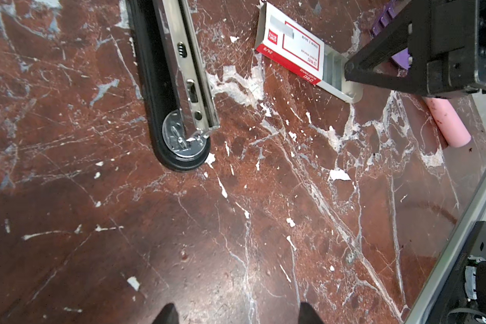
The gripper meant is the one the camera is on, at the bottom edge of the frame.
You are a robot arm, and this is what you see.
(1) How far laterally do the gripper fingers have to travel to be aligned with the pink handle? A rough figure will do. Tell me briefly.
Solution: Best guess: 0.28 meters right.
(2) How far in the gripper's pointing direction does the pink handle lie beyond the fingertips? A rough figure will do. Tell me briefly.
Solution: 0.28 meters from the fingertips.
